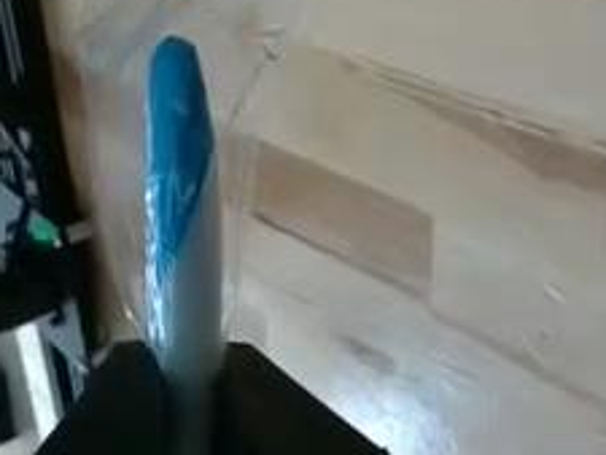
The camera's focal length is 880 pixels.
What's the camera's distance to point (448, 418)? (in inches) 14.5 in
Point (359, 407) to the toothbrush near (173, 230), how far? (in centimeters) 33.3 cm
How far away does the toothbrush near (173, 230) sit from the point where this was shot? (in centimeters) 9.3 cm
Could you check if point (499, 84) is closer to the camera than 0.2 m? No
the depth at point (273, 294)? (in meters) 0.437 m
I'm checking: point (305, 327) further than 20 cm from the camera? Yes
